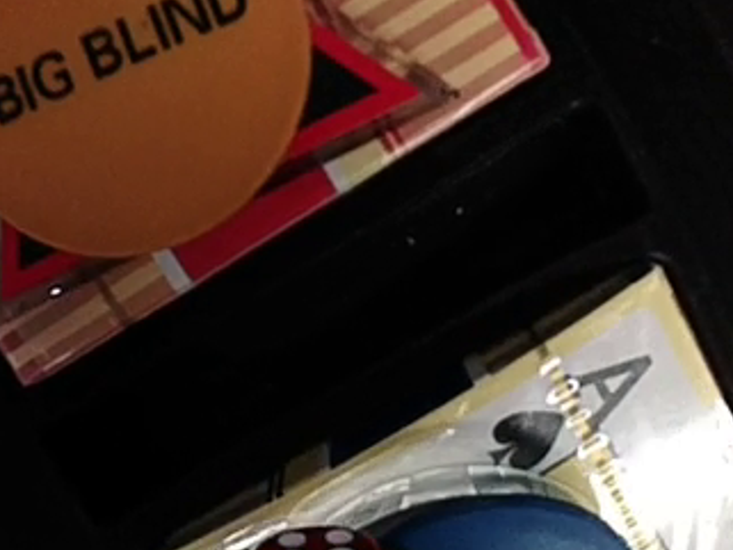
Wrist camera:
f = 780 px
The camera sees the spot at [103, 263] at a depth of 4.1 inches.
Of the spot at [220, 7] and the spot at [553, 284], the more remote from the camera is the spot at [553, 284].
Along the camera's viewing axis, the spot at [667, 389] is 4.4 inches out.
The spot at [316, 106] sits 3.6 inches from the camera.
